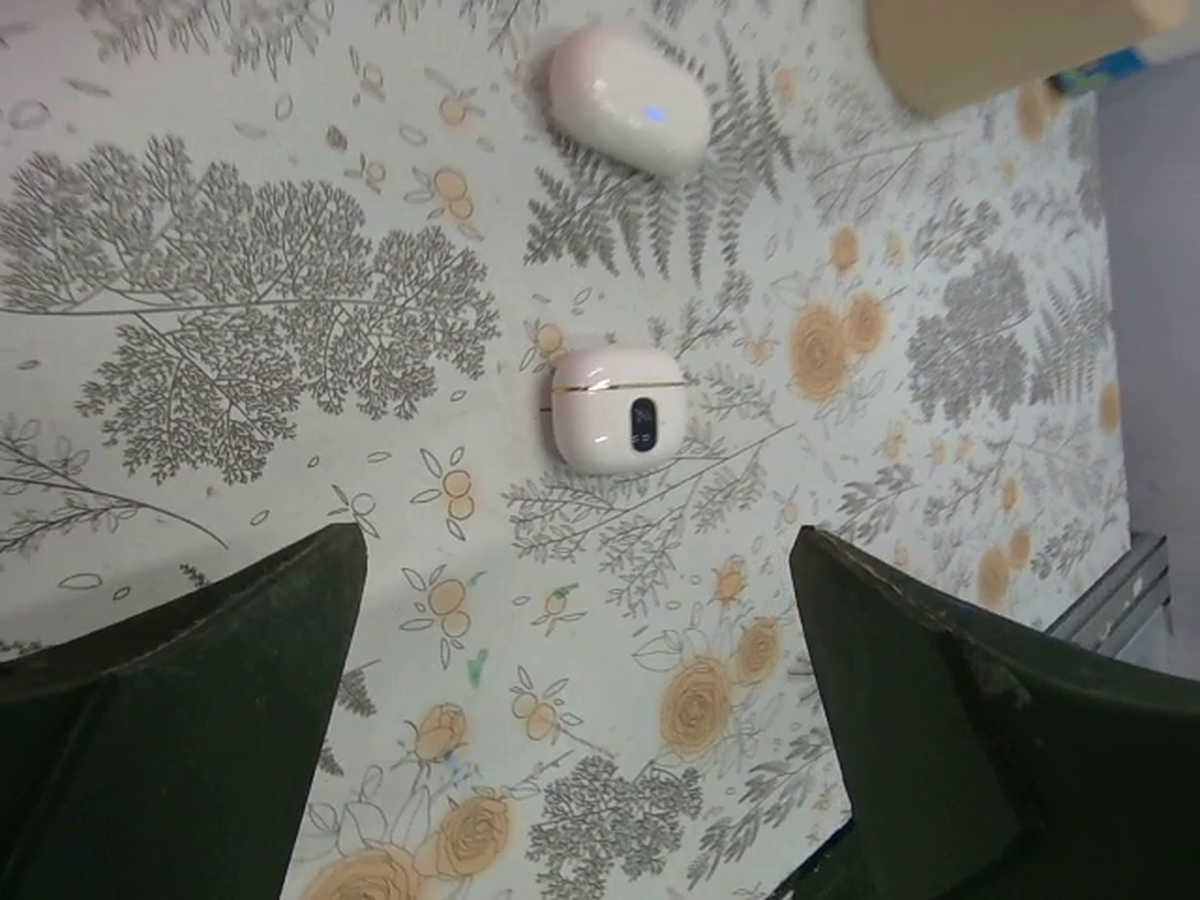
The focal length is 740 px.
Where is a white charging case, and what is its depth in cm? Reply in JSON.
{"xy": [619, 398], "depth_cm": 25.0}
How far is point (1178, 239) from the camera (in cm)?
55.7
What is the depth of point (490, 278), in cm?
24.5
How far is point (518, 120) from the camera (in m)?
0.250
